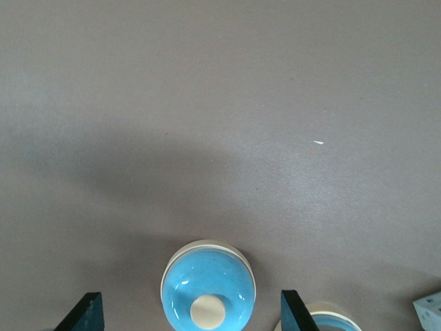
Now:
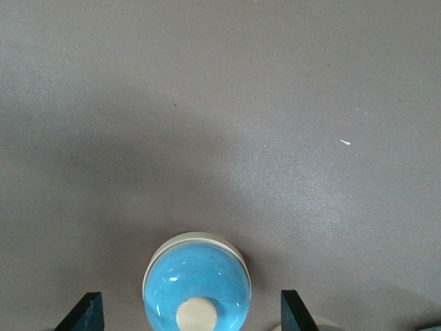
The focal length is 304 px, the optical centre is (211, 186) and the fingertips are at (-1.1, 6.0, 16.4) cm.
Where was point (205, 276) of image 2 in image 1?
[212, 277]
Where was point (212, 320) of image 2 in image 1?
[221, 313]
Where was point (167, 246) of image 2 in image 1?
[178, 255]
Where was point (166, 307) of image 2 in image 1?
[180, 304]
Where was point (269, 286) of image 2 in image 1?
[272, 279]
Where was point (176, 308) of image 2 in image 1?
[189, 305]
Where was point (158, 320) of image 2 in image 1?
[175, 318]
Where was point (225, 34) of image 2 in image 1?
[198, 67]
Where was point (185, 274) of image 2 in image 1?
[194, 276]
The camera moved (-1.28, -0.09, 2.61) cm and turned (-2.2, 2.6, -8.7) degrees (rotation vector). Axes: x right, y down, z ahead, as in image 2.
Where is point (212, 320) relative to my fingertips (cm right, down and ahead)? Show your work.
Same point in image 1: (221, 313)
Lens distortion: small
Without the rotation = (221, 313) rotated by (2.2, -2.6, 8.7) degrees = (189, 299)
Parallax in x = 189 - 212 = -23 px
Pixels from centre = 189 - 211 = -22 px
Depth = (focal length * move right - pixels from centre * move ahead) / parallax = (304 * (-1.28) - (-22) * 2.61) / (-23) = (-389.12 - (-57.42)) / (-23) = -331.7 / (-23) = 14.4 cm
Right of the camera = (x - centre x) * depth / focal length = (212 - 211) * 14.4 / 304 = 0.0 cm
Down from the camera = (y - centre y) * depth / focal length = (320 - 186) * 14.4 / 304 = 6.3 cm
Offset = (right, down, depth) - fingertips = (0.0, 6.3, 14.4) - (-1.1, 6.0, 16.4) = (1.1, 0.3, -2.0) cm
If I closed now, would that point be between the fingertips? yes
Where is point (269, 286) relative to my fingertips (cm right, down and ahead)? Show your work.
Same point in image 1: (272, 279)
Lens distortion: small
Without the rotation = (272, 279) rotated by (2.2, -2.6, 8.7) degrees = (244, 273)
Parallax in x = 244 - 269 = -25 px
Pixels from centre = 244 - 211 = 33 px
Depth = (focal length * move right - pixels from centre * move ahead) / parallax = (304 * (-1.28) - 33 * 2.61) / (-25) = (-389.12 - 86.13) / (-25) = -475.25 / (-25) = 19.0 cm
Right of the camera = (x - centre x) * depth / focal length = (269 - 211) * 19.0 / 304 = 3.6 cm
Down from the camera = (y - centre y) * depth / focal length = (286 - 186) * 19.0 / 304 = 6.2 cm
Offset = (right, down, depth) - fingertips = (3.6, 6.2, 19.0) - (-1.1, 6.0, 16.4) = (4.7, 0.2, 2.6) cm
If I closed now, would that point be between the fingertips? no
